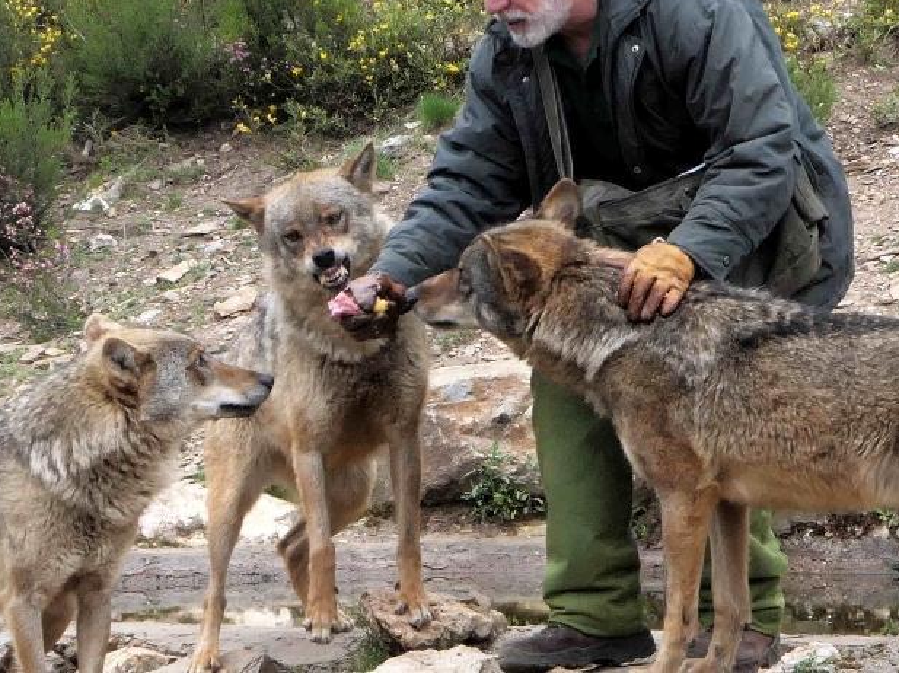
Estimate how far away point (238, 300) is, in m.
23.172
